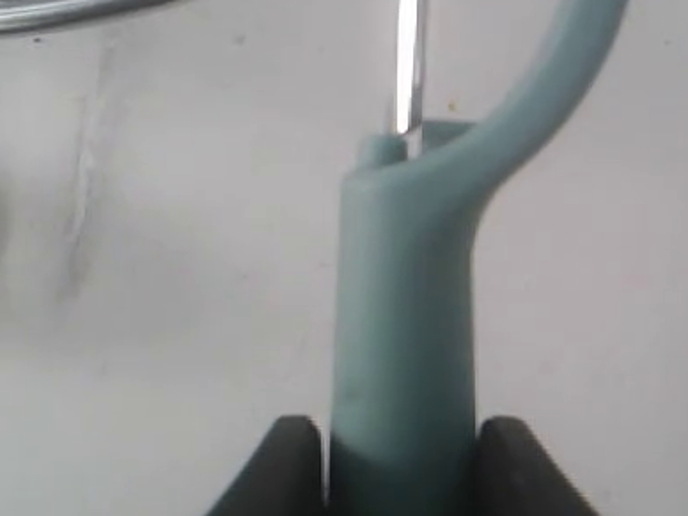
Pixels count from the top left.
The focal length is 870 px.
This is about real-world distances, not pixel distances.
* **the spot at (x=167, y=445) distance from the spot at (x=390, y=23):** 14.6 cm.
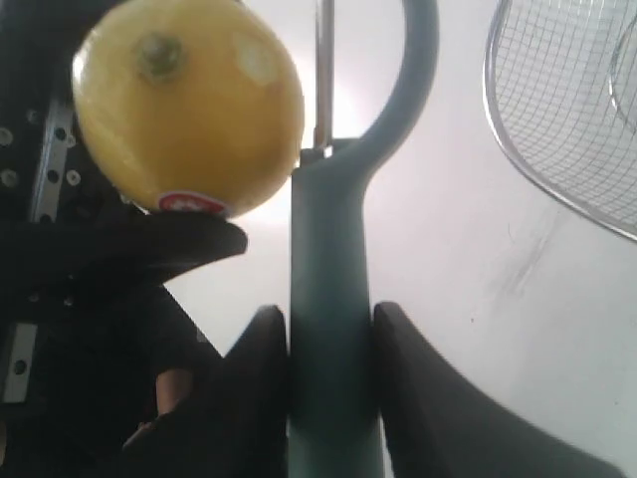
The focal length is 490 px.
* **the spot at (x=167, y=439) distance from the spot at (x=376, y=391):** 4.8 cm.
